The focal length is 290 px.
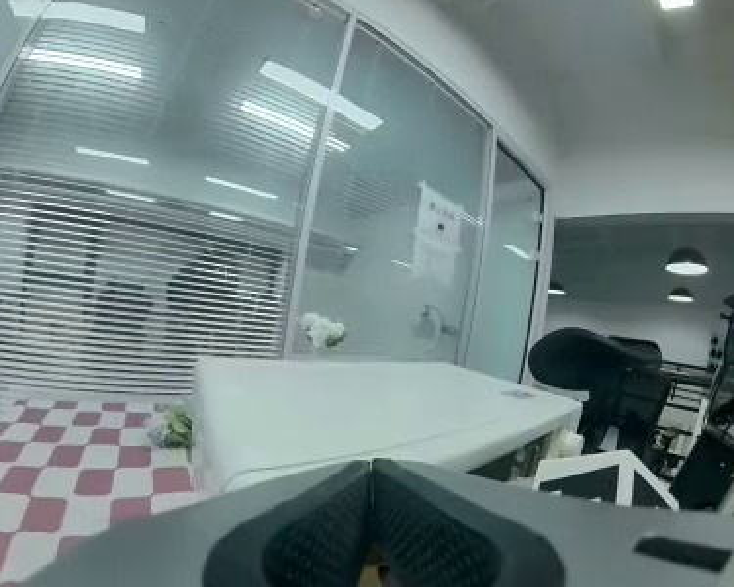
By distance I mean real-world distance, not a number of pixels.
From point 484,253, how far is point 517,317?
71.6 centimetres

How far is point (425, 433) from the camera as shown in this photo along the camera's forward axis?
0.201 meters

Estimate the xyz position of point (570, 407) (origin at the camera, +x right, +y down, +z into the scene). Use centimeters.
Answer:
(24.6, 13.6, 30.1)

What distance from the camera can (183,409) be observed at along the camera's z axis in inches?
22.08

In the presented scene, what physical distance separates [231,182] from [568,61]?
2.682m

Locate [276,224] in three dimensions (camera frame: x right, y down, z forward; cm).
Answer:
(-29.5, -23.0, 93.7)

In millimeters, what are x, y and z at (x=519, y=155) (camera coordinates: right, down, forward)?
(1032, -943, 1789)

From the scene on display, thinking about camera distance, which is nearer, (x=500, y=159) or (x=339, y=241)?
(x=339, y=241)

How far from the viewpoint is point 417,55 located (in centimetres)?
121.7

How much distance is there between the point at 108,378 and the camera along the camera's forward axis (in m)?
0.650

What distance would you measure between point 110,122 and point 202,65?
340 mm

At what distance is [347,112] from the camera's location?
41.77 inches

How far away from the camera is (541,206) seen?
6.927 feet

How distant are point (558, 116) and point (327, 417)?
10.064 feet

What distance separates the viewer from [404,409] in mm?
247

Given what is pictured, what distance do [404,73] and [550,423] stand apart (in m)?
1.509

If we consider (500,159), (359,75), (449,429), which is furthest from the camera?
(500,159)

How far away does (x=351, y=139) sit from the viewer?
42.52 inches

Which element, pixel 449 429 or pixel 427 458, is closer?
pixel 427 458

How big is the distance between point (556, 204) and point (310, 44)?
6.899 ft

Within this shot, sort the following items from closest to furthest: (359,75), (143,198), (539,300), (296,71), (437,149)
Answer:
1. (143,198)
2. (296,71)
3. (359,75)
4. (437,149)
5. (539,300)

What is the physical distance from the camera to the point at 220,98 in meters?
0.795

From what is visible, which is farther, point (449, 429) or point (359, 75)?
point (359, 75)
